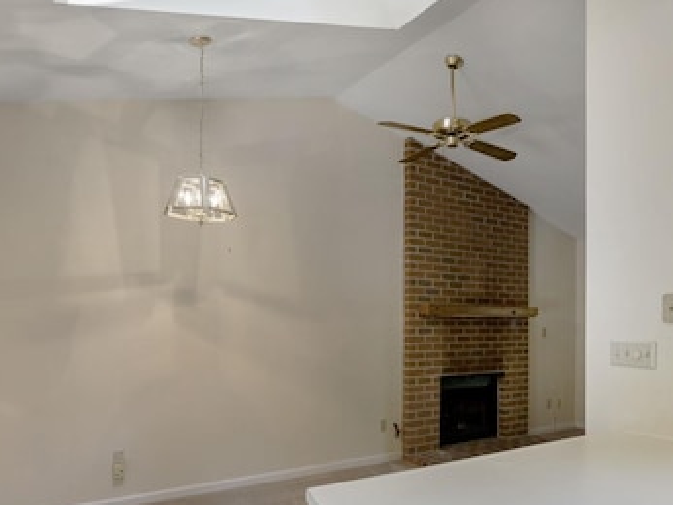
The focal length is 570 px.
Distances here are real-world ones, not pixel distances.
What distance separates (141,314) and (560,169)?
3.50 m

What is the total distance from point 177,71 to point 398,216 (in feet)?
7.28

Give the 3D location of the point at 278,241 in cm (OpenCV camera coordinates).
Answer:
(-44, -6, 458)

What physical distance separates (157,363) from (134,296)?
486mm

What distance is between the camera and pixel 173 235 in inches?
165

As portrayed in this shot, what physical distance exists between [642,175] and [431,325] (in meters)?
3.28

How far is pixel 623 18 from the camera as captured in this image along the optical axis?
223 cm

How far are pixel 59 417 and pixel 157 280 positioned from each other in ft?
3.52

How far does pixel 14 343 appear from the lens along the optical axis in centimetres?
368

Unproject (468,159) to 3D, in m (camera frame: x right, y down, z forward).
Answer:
(1.26, -0.85, 5.42)

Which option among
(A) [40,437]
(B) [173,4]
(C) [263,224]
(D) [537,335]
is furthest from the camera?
(D) [537,335]

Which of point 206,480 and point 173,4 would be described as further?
point 206,480

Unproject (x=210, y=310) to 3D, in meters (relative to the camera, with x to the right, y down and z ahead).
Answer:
(-0.91, 0.44, 4.27)

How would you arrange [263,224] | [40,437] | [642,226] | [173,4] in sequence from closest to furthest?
[642,226] → [173,4] → [40,437] → [263,224]

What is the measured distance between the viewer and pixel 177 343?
4137 millimetres

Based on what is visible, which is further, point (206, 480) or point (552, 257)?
point (552, 257)

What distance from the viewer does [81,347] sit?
3.85 meters

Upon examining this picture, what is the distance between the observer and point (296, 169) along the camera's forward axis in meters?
4.73

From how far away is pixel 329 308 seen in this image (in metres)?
4.74

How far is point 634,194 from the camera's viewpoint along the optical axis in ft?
6.89

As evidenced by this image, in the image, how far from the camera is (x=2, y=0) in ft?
8.65

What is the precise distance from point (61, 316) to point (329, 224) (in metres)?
2.07

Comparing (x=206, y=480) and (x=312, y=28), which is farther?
(x=206, y=480)
